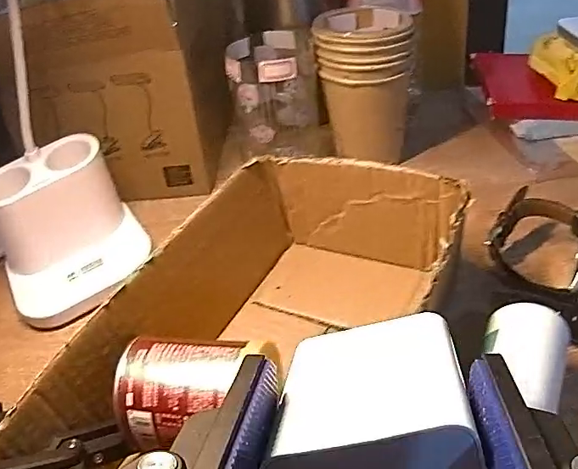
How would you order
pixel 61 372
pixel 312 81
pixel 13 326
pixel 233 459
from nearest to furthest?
pixel 233 459 < pixel 61 372 < pixel 13 326 < pixel 312 81

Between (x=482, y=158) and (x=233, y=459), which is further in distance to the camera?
(x=482, y=158)

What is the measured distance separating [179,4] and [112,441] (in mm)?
265

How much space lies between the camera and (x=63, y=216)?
0.327 meters

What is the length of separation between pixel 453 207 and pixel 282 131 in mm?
149

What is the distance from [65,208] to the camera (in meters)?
0.325

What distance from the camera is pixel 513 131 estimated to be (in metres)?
0.402

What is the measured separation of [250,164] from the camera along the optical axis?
11.80 inches

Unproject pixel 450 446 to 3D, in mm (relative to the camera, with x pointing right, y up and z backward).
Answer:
(29, -40, -89)

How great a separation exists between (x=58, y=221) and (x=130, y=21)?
0.137 meters

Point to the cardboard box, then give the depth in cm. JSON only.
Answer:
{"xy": [244, 259], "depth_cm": 30.2}

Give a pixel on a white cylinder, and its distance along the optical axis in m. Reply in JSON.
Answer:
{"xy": [528, 352], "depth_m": 0.207}

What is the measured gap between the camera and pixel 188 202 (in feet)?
1.307

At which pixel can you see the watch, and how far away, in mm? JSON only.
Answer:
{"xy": [541, 242], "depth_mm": 312}

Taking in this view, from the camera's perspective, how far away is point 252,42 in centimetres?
38.2

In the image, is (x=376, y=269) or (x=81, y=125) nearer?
(x=376, y=269)

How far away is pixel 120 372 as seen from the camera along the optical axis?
0.209 m

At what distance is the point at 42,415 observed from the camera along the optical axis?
0.195m

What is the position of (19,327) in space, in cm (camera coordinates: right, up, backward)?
(-18.3, -6.1, -31.5)

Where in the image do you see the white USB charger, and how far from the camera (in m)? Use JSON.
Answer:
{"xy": [380, 426], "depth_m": 0.094}

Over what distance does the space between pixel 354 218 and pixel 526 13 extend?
2033 millimetres
